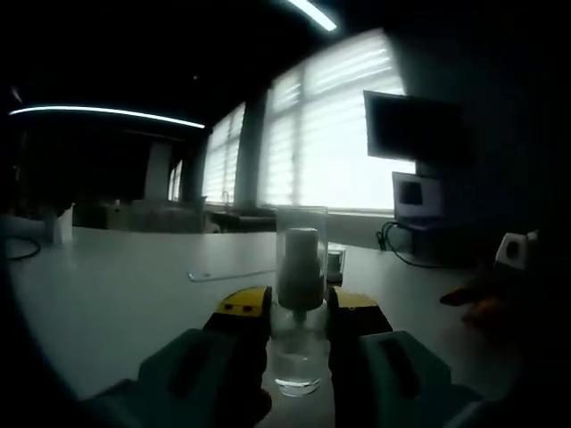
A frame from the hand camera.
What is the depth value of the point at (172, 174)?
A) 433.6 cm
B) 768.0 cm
A) 433.6 cm
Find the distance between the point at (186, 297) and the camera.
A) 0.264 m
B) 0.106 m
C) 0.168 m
A) 0.264 m
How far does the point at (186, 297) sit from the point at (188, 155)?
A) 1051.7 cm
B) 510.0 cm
B) 510.0 cm
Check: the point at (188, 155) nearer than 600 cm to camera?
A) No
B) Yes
B) Yes
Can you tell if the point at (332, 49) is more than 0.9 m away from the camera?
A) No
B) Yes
B) Yes
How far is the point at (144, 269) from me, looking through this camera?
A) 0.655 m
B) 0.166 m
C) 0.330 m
C) 0.330 m
